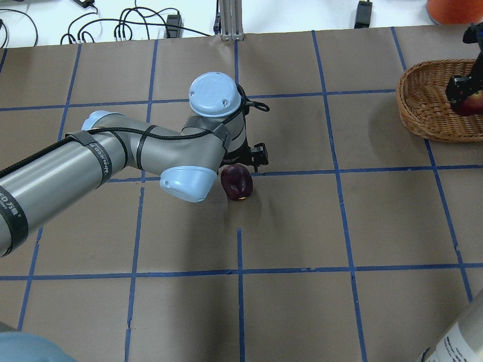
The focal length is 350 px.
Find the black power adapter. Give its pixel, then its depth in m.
(363, 19), 1.151 m
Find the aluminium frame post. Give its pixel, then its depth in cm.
(232, 29), 103.0 cm
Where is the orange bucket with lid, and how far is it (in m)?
(444, 12), 1.106 m
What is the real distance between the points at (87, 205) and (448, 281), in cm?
84.3
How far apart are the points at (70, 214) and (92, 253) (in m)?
0.120
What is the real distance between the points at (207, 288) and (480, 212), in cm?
64.8
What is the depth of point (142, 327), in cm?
74.6
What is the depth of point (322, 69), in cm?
100.1
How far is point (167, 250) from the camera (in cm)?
81.2
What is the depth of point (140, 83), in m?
1.024
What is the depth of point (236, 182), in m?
0.801
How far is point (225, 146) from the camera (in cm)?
54.6
